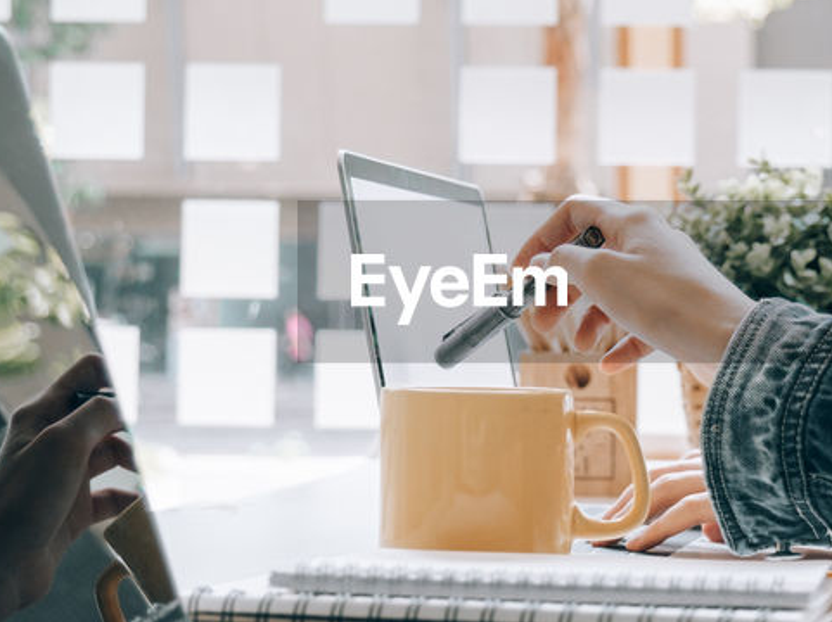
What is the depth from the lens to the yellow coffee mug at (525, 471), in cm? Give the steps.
Opposite edges: (380, 474), (648, 474)
True size across the view ≈ 16.7 cm
Size in pixels = 648 − 380 = 268 px
Focal length ≈ 1620 px
Depth = focal length × true size ÷ size in pixels = 1620 × 16.7 ÷ 268 = 100.9 cm
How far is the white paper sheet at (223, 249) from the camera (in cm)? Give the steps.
Opposite edges: (229, 199), (229, 299)
True size across the view ≈ 13.0 cm
Size in pixels = 299 − 199 = 100 px
Depth = focal length × true size ÷ size in pixels = 1620 × 13.0 ÷ 100 = 210.6 cm
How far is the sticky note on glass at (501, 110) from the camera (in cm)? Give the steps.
Opposite edges: (507, 66), (507, 165)
True size across the view ≈ 12.5 cm
Size in pixels = 165 − 66 = 99 px
Depth = focal length × true size ÷ size in pixels = 1620 × 12.5 ÷ 99 = 204.5 cm
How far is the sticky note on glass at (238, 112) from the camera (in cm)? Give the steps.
Opposite edges: (233, 63), (233, 162)
True size across the view ≈ 12.6 cm
Size in pixels = 162 − 63 = 99 px
Depth = focal length × true size ÷ size in pixels = 1620 × 12.6 ÷ 99 = 206.2 cm
